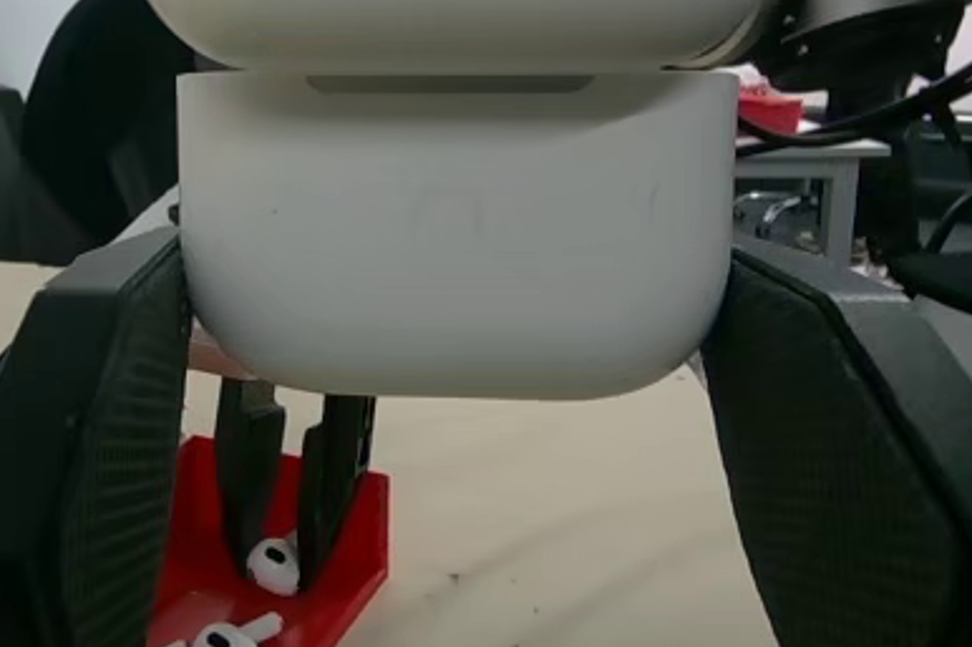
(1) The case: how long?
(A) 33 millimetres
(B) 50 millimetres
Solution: (B) 50 millimetres
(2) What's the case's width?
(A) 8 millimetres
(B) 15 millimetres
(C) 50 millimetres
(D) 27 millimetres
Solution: (D) 27 millimetres
